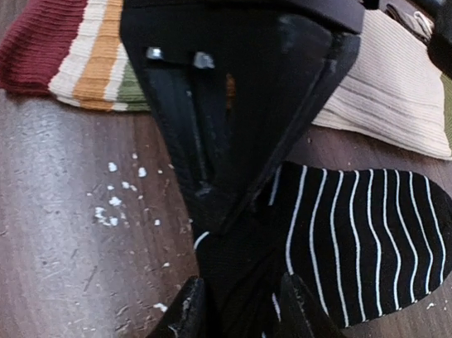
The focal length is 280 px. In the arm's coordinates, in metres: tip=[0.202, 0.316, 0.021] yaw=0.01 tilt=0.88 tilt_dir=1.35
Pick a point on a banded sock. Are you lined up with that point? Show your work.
Banded sock: pixel (371, 238)
Spot straight below the gripper: (243, 288)
Gap right in the picture ≈ 0.066 m
Gap up in the picture ≈ 0.017 m
Picture right, in the arm's axes = (cos(yaw), sin(yaw)) = (cos(0.01), sin(0.01)) = (1.000, 0.010)
Picture up, in the arm's axes = (-sin(yaw), cos(yaw)) = (-0.010, 1.000)
Move = gap right × picture right + gap up × picture up = 0.066 × (1.000, 0.010) + 0.017 × (-0.010, 1.000) = (0.066, 0.018) m
Goal = tip + move = (0.202, 0.316) + (0.066, 0.018) = (0.268, 0.334) m
Length of the move = √(0.066² + 0.018²) = 0.068 m
Lined up (within 0.02 m)? 0.068 ≥ 0.02, so no
